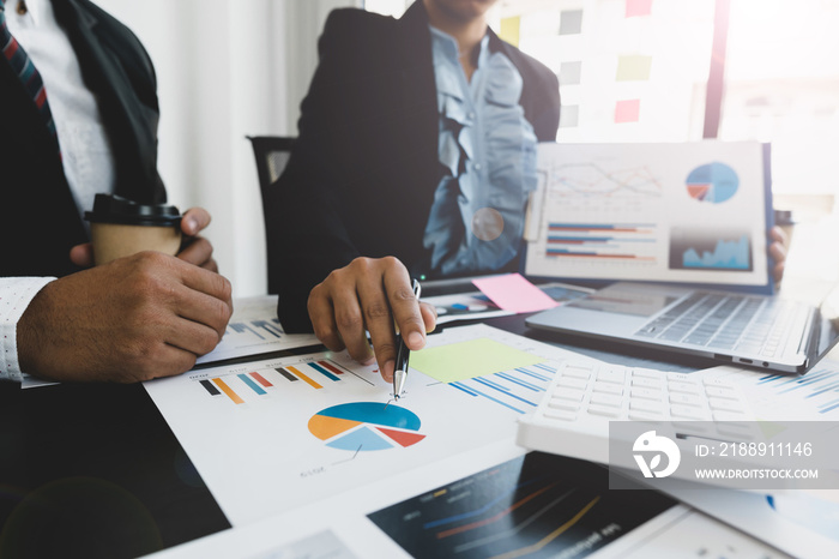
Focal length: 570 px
Which is nearer to the camera, would you say: the coffee cup lid near (x=132, y=212) or the silver pen near (x=402, y=356)?
the silver pen
How far is it from the paper with colored bars near (x=346, y=415) over to the silver pen near (x=402, y=356)? [cm] Round it.
7 centimeters
The laptop keyboard or the paper with colored bars near (x=346, y=415), which one's closer?
the paper with colored bars
The coffee cup lid near (x=132, y=212): how long? [cm] Round it.
9 centimeters
